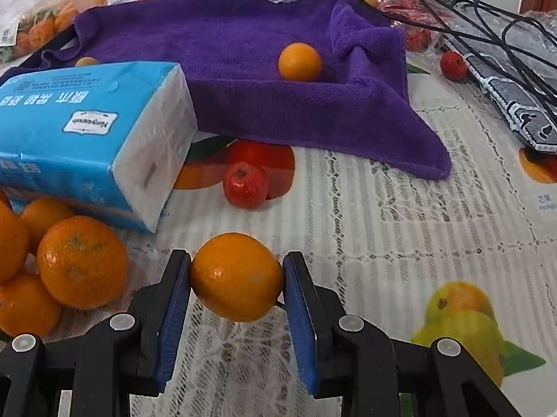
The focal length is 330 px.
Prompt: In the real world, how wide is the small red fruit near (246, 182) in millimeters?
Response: Close to 22 millimetres.

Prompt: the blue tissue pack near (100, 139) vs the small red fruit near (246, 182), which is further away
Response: The small red fruit is further away.

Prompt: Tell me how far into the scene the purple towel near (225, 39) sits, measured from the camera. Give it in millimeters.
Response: It's roughly 315 millimetres from the lens.

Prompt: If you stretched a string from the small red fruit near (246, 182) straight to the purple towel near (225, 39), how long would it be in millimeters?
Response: About 208 millimetres apart.

